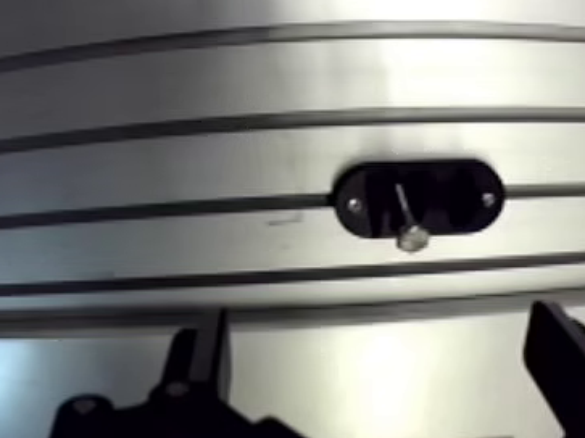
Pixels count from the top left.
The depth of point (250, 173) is 35.8 centimeters.
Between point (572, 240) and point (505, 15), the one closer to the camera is point (505, 15).
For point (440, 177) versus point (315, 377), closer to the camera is point (440, 177).
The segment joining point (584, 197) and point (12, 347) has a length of 39.6 centimeters.
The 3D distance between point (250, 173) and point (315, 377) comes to 14.8 centimeters.
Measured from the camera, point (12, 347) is 38.7 centimeters away.
